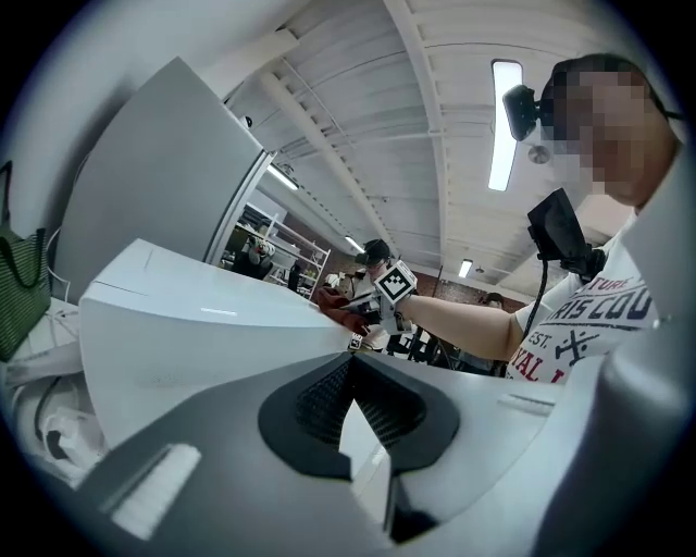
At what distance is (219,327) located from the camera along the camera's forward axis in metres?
0.134

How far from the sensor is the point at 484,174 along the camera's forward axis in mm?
1431

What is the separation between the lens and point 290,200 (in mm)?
3725

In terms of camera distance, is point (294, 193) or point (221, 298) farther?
point (294, 193)

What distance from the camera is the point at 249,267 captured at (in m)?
1.796

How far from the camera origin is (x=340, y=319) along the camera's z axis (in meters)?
0.375

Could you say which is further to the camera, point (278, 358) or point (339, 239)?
point (339, 239)

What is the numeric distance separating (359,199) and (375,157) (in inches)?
37.21

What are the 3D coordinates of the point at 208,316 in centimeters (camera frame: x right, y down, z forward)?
(-13.9, 4.0, 13.1)

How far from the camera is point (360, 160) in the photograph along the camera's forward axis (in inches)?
83.80

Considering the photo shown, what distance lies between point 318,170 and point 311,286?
2607 mm

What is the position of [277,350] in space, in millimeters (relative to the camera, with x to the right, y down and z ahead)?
(-100, 107, 210)

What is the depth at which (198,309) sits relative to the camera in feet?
0.428

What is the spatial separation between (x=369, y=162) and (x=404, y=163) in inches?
20.32

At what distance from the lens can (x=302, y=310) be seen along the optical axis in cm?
34.1

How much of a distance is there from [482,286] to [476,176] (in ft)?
11.232

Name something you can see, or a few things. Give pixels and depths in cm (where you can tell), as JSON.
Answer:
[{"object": "microwave", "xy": [185, 325]}, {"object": "distant cloth", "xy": [335, 310], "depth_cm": 38.8}]

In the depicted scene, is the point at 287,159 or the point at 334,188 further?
the point at 334,188
